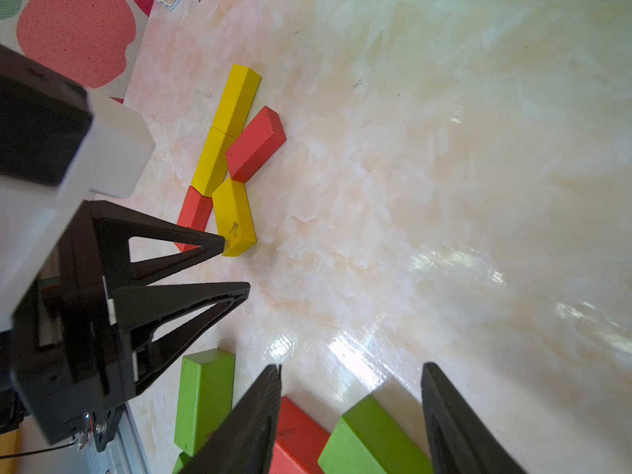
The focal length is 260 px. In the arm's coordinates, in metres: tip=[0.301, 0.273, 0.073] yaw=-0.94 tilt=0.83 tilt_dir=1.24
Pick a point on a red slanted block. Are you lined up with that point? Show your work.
Red slanted block: at (197, 204)
Spot straight below the gripper: (409, 346)
Error right in the picture ≈ -0.210 m
Error up in the picture ≈ 0.101 m
Picture right, in the arm's axes = (cos(yaw), sin(yaw)) = (cos(-0.94), sin(-0.94)) = (0.590, -0.808)
Picture up, in the arm's axes = (-sin(yaw), cos(yaw)) = (0.808, 0.590)
Move = error right × picture right + error up × picture up = -0.210 × (0.590, -0.808) + 0.101 × (0.808, 0.590) = (-0.042, 0.229) m
New position = tip + move = (0.301, 0.273) + (-0.042, 0.229) = (0.259, 0.502) m
Distance to move = √((-0.042)² + 0.229²) = 0.233 m
Lined up (within 0.02 m)? 0.233 ≥ 0.02, so no
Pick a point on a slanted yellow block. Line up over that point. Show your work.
Slanted yellow block: at (213, 162)
Spot straight below the gripper: (409, 346)
Error right in the picture ≈ -0.187 m
Error up in the picture ≈ 0.138 m
Picture right, in the arm's axes = (cos(yaw), sin(yaw)) = (cos(-0.94), sin(-0.94)) = (0.590, -0.808)
Picture up, in the arm's axes = (-sin(yaw), cos(yaw)) = (0.808, 0.590)
Move = error right × picture right + error up × picture up = -0.187 × (0.590, -0.808) + 0.138 × (0.808, 0.590) = (0.001, 0.233) m
New position = tip + move = (0.301, 0.273) + (0.001, 0.233) = (0.302, 0.506) m
Distance to move = √(0.001² + 0.233²) = 0.233 m
Lined up to begin with (within 0.02 m)? 0.233 ≥ 0.02, so no
